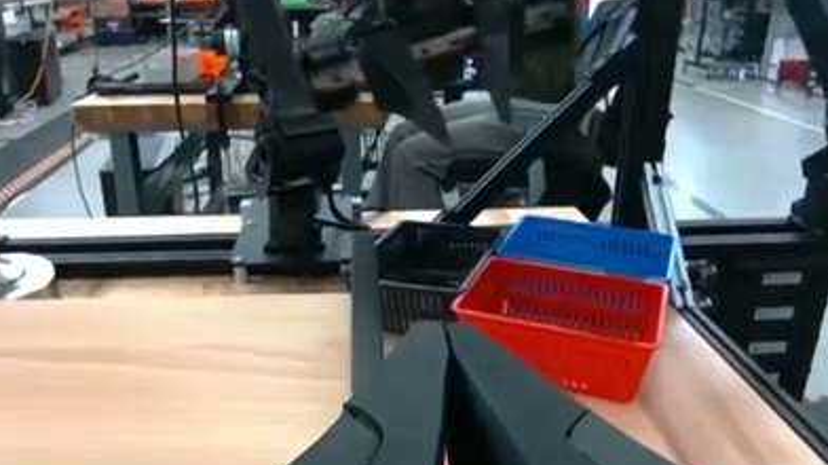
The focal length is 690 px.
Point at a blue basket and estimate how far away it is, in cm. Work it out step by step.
Position in the image: (607, 250)
Edge pixels: (510, 233), (673, 260)
Apparent size = sqrt((673 - 510)**2 + (260 - 233)**2) = 165 px
Physical size ~ 16.0 cm
Depth = focal length * physical size / apparent size = 690 * 16.0 / 165 = 66.9 cm
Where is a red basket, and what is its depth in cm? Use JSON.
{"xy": [554, 303], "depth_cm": 61.8}
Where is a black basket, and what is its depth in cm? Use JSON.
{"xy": [427, 252], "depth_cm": 72.2}
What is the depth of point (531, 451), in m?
0.07
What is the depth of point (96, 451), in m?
0.24
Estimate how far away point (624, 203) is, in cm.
75.3
